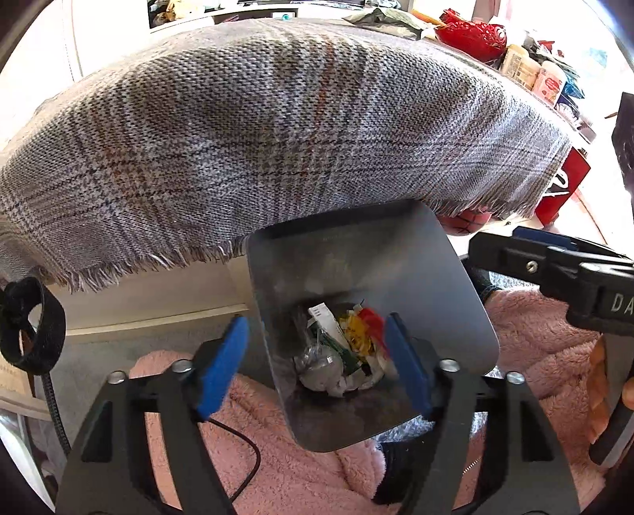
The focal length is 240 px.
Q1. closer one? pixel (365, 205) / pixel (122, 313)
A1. The nearer one is pixel (365, 205).

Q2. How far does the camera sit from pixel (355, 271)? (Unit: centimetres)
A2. About 34.0 centimetres from the camera.

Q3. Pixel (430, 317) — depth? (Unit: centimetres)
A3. Pixel (430, 317) sits about 25.9 centimetres away.

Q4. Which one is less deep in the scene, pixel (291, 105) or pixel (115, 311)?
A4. That's pixel (291, 105).

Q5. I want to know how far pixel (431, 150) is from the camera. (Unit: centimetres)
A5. The camera is 15.8 centimetres from pixel (431, 150).

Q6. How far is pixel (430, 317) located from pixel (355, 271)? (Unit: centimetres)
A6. The distance is about 12.5 centimetres.

